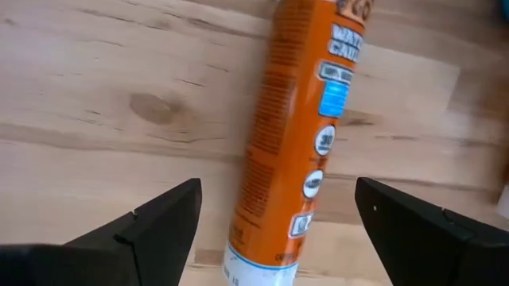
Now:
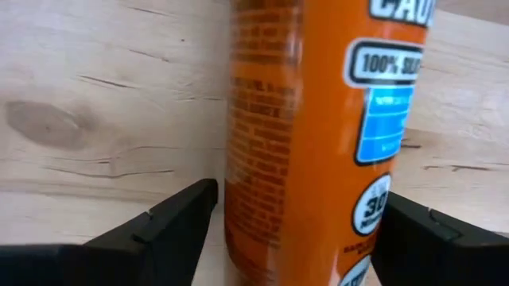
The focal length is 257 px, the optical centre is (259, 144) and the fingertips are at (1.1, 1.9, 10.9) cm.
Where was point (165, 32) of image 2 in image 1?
[229, 56]
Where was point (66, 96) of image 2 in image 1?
[165, 91]
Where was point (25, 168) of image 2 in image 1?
[135, 135]
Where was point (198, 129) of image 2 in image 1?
[239, 111]
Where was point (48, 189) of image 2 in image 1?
[146, 149]
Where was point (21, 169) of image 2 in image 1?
[134, 136]
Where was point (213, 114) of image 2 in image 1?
[248, 102]
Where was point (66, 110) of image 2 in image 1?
[163, 99]
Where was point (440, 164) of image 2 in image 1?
[386, 135]
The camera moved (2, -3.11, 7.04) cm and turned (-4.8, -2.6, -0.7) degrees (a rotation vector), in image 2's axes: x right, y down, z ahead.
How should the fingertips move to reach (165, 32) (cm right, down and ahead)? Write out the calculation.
In image 1: (229, 56)
Lens distortion: small
Corrected for the turn = (229, 56) rotated by (4.8, 2.6, 0.7) degrees = (241, 31)
Shift in x = 241 - 165 = 76 px
Pixels from centre = 241 - 259 = -18 px
Depth = (focal length * move right - pixels from centre * move ahead) / shift = (257 * 2 - (-18) * 7.04) / 76 = (514 - (-126.72)) / 76 = 640.72 / 76 = 8.4 cm
Right of the camera = (x - centre x) * depth / focal length = (165 - 259) * 8.4 / 257 = -3.1 cm
Down from the camera = (y - centre y) * depth / focal length = (32 - 144) * 8.4 / 257 = -3.7 cm
Offset = (right, down, depth) - fingertips = (-3.1, -3.7, 8.4) - (1.1, 1.9, 10.9) = (-4.2, -5.6, -2.5) cm
Would closing now pinch that exact spot? no
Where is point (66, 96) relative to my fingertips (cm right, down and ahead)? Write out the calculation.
In image 1: (165, 91)
Lens distortion: small
Corrected for the turn = (165, 91) rotated by (4.8, 2.6, 0.7) degrees = (177, 68)
Shift in x = 177 - 66 = 111 px
Pixels from centre = 177 - 259 = -82 px
Depth = (focal length * move right - pixels from centre * move ahead) / shift = (257 * 2 - (-82) * 7.04) / 111 = (514 - (-577.28)) / 111 = 1091.28 / 111 = 9.8 cm
Right of the camera = (x - centre x) * depth / focal length = (66 - 259) * 9.8 / 257 = -7.4 cm
Down from the camera = (y - centre y) * depth / focal length = (96 - 144) * 9.8 / 257 = -1.8 cm
Offset = (right, down, depth) - fingertips = (-7.4, -1.8, 9.8) - (1.1, 1.9, 10.9) = (-8.5, -3.7, -1.1) cm
Would closing now pinch that exact spot? no
